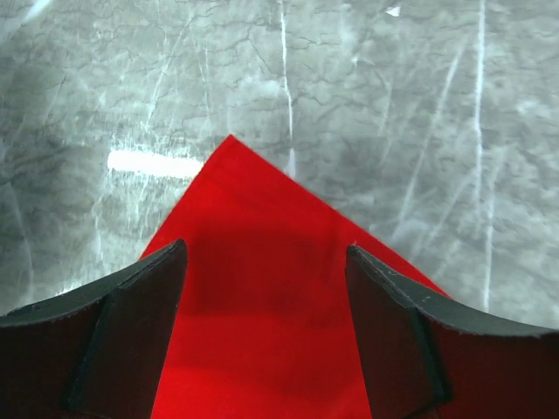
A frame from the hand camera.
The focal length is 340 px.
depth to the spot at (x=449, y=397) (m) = 0.06
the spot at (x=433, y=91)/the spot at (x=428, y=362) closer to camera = spot at (x=428, y=362)
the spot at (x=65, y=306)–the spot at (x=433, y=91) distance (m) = 0.18
